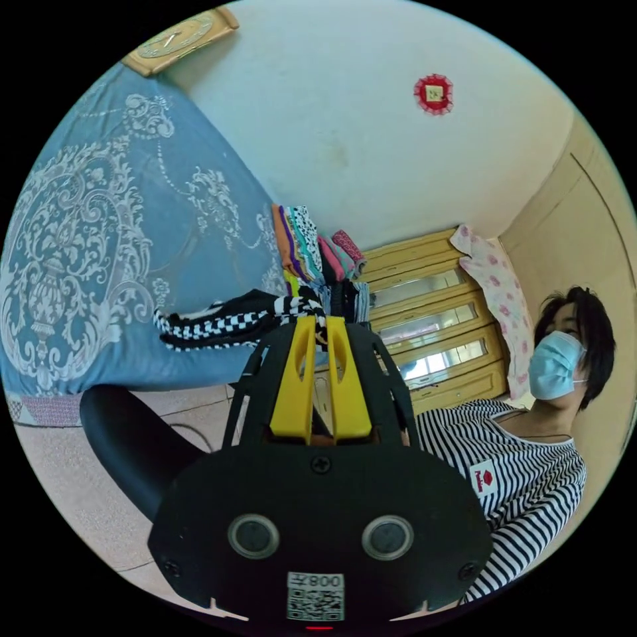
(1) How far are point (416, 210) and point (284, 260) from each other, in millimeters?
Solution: around 2077 millimeters
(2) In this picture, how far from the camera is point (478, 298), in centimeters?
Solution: around 239.8 centimeters
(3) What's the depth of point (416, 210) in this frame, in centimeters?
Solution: around 216.4 centimeters
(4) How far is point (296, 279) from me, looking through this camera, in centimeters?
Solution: around 161.3 centimeters
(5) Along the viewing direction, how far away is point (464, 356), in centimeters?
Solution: around 237.3 centimeters
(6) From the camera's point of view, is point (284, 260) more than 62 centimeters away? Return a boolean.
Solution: true
